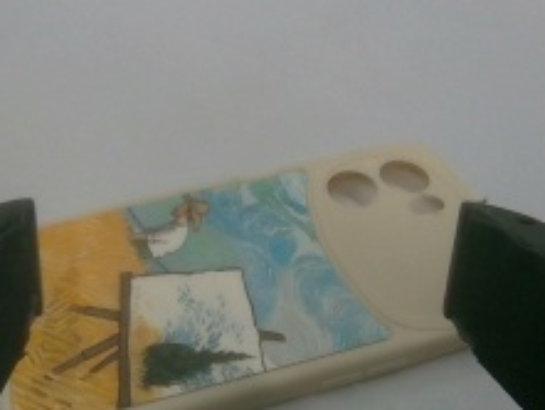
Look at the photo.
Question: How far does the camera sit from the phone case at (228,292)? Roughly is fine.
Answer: 17 centimeters.

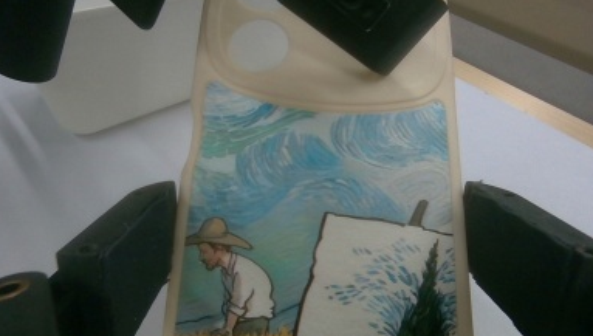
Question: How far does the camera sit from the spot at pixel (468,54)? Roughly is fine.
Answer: 202 centimeters.

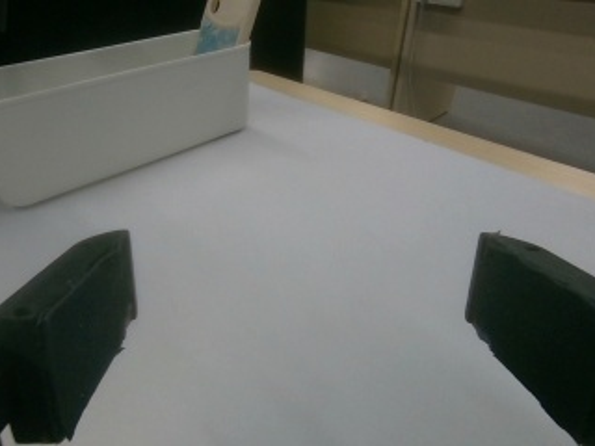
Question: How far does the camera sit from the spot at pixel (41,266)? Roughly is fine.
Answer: 27 centimeters.

